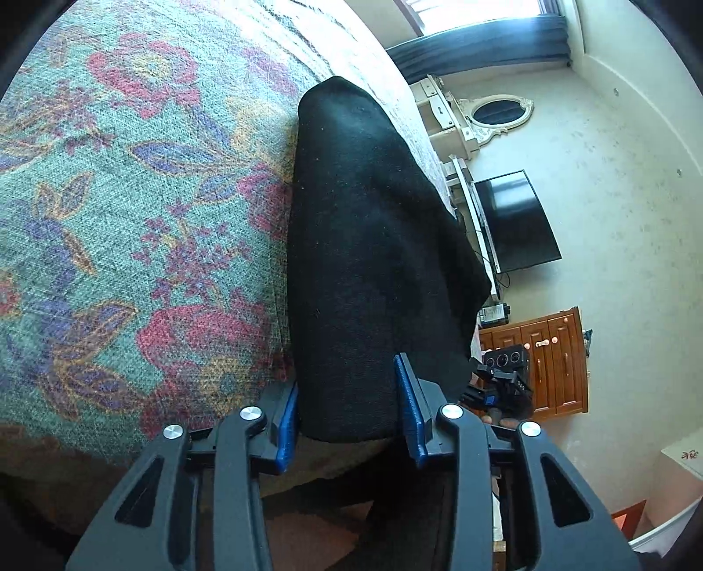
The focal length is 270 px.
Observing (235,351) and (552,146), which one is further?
(552,146)

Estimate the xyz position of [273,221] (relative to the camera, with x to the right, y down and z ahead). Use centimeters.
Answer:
(-4.0, -3.8, 13.1)

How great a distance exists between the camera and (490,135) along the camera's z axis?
2.110 meters

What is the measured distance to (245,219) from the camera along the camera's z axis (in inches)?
4.49

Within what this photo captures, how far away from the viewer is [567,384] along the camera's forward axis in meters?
1.188

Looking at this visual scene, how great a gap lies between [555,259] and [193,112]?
202.5 cm

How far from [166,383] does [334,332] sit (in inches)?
2.52

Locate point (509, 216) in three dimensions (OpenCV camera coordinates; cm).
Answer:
(120.1, -60.6, 174.0)

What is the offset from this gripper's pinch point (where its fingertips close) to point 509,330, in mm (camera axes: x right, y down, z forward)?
(976, 177, 1328)

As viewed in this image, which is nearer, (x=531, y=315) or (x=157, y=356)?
(x=157, y=356)

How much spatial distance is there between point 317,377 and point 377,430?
0.031 m

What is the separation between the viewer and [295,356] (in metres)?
0.101

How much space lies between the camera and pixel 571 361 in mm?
1191

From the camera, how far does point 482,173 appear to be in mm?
2142

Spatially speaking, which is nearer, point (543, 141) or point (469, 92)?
point (543, 141)

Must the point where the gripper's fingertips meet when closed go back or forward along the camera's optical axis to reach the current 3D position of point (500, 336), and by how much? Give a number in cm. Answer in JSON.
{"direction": "forward", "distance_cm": 135.6}

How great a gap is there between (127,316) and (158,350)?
0.050 feet

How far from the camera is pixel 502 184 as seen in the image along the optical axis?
1.828 m

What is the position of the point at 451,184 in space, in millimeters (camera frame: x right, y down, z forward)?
(821, -914, 1972)

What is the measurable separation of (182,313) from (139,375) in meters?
0.027

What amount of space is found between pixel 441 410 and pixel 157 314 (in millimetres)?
97

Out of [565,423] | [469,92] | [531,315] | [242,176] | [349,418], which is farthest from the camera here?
[469,92]

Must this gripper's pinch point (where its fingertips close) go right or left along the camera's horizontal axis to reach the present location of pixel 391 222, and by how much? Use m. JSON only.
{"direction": "right", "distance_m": 0.022}

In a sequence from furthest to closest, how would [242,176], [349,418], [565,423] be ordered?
1. [565,423]
2. [242,176]
3. [349,418]

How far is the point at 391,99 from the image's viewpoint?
56.7 cm

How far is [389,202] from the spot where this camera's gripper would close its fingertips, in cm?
9.4

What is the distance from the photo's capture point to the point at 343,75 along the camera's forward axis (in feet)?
0.973
